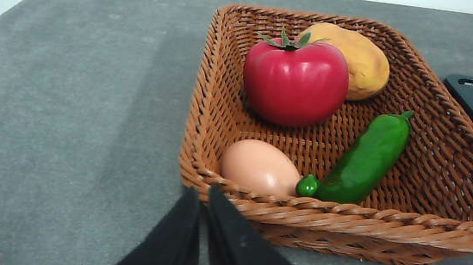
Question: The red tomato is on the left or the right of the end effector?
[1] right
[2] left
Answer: [1]

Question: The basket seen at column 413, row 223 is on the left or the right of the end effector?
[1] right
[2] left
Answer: [1]

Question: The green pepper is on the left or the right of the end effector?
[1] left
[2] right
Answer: [2]

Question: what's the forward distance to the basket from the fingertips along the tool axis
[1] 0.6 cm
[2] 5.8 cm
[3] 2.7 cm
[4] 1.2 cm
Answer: [2]

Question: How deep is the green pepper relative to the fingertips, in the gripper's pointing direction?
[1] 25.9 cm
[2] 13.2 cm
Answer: [2]

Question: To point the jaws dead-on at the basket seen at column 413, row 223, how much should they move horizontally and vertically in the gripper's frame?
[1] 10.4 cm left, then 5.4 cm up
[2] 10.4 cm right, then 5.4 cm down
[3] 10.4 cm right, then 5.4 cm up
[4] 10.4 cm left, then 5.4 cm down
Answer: [2]

